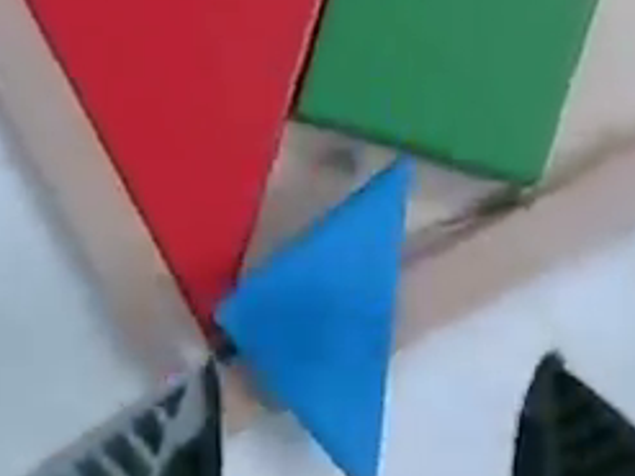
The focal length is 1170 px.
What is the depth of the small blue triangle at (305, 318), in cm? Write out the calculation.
Actual span ≈ 2.3 cm
Opposite edges: (220, 309), (393, 328)
Span in the image = sqrt((393 - 220)^2 + (328 - 309)^2) = 174 px
Distance from the camera = focal length * actual span / span in the image = 1170 * 2.3 / 174 = 15.5 cm
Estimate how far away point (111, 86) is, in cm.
15.7
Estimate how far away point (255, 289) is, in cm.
15.2
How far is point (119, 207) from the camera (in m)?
0.161
